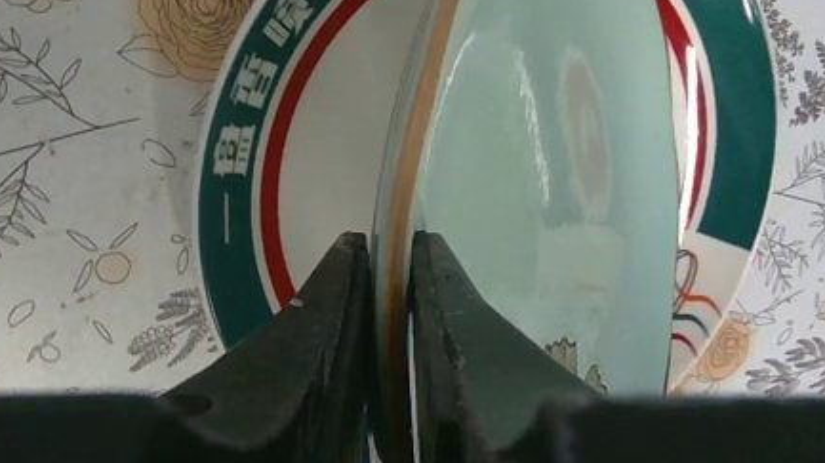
Which way must the camera pan, right or left, for the pale green plate near (551, 124) to leave the frame without ever passing the middle?
Options: right | left
=> left
Were the pale green plate near (551, 124) exchanged with an item placed at the very middle of the picture, in which direction, left or right, would the pale green plate near (551, 124) be carried?
Options: left | right
=> left
